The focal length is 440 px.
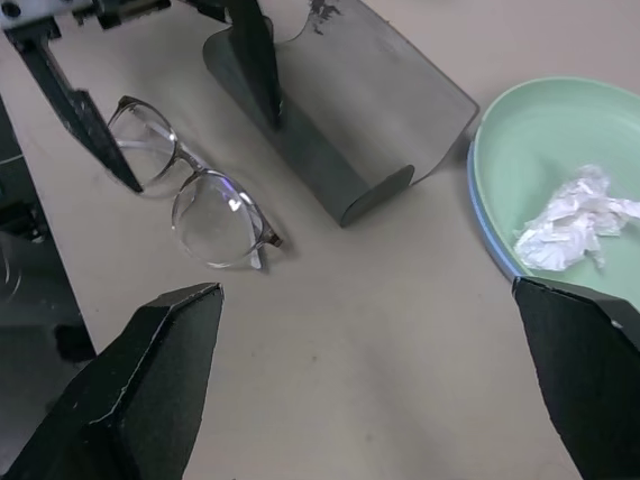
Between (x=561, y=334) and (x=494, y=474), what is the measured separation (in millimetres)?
154

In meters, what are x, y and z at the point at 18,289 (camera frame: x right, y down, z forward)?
(-0.292, 0.048, 0.421)

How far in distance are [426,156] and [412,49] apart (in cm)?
6.5

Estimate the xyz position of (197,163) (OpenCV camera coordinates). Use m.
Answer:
(-0.069, -0.043, 0.250)

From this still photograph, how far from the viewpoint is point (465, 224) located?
0.26 meters

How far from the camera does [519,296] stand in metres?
0.10

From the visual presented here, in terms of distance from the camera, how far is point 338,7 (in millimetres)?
285

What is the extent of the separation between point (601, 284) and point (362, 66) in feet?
0.64

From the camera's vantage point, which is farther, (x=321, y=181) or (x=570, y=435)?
(x=321, y=181)

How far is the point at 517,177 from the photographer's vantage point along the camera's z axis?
27.6 centimetres

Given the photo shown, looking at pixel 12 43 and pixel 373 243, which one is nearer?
pixel 12 43

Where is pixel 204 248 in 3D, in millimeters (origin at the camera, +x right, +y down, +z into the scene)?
(-60, 4, 229)

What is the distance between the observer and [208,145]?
25.8 centimetres

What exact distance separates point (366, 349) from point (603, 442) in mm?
151

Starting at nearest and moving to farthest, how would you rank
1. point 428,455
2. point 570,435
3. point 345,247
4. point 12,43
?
point 570,435 < point 12,43 < point 428,455 < point 345,247

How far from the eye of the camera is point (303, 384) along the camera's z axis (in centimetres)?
20.7

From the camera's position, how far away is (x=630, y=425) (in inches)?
2.56

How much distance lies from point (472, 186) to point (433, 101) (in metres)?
0.06

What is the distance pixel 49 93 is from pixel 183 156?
8.2 cm

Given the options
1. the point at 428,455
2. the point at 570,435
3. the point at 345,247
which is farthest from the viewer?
the point at 345,247

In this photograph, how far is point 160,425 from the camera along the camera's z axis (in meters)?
0.07

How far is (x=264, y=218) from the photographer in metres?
0.24

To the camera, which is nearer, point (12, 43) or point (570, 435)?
point (570, 435)
